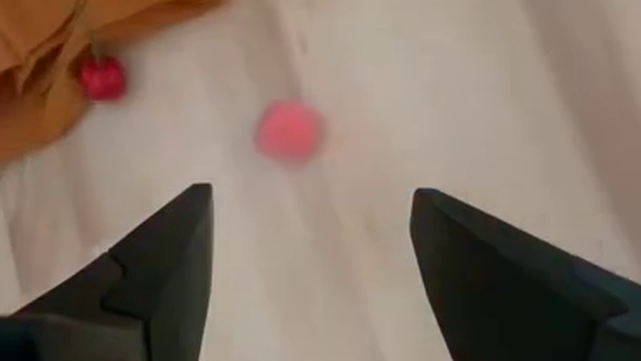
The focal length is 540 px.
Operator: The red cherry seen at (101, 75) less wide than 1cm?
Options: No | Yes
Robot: No
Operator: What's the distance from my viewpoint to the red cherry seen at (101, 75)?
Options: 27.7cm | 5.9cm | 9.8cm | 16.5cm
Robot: 27.7cm
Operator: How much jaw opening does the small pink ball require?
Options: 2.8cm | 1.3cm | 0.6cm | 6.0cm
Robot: 2.8cm
